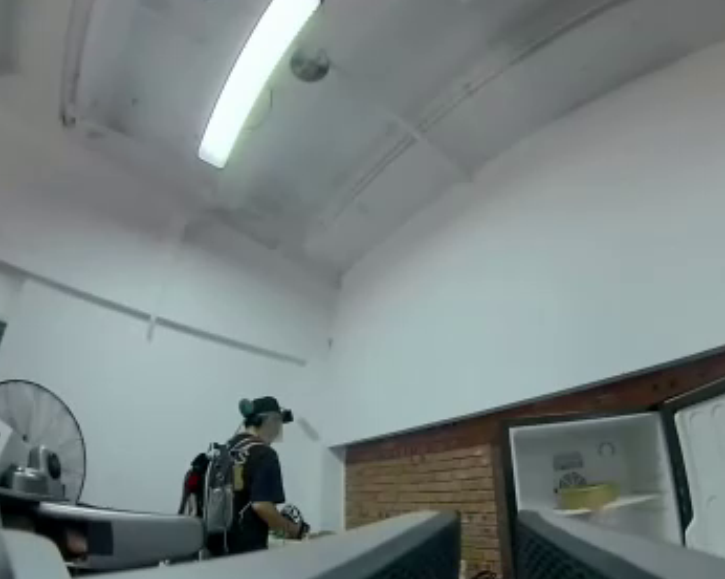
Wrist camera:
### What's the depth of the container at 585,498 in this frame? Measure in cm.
Somewhere near 45.5 cm.

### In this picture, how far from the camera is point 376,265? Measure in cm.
Estimated at 282.5 cm.

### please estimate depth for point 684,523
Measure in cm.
It's about 28.8 cm away.

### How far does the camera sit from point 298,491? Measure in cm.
Looks like 219.1 cm.

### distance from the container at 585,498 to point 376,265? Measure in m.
2.480 m

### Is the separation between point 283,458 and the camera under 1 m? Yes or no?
No.

